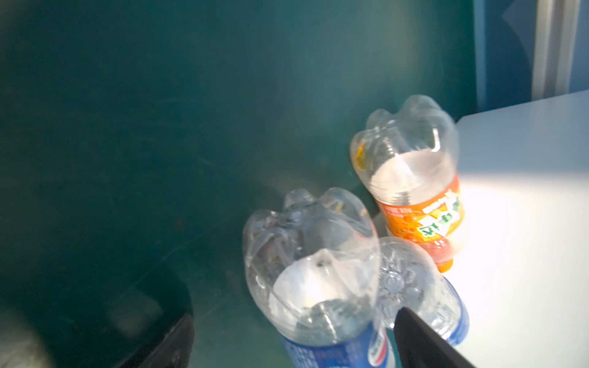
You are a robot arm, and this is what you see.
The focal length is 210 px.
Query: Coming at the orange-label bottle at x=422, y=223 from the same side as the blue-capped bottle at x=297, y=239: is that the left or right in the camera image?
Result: Left.
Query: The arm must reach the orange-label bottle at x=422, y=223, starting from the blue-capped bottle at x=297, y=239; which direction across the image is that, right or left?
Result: Right.
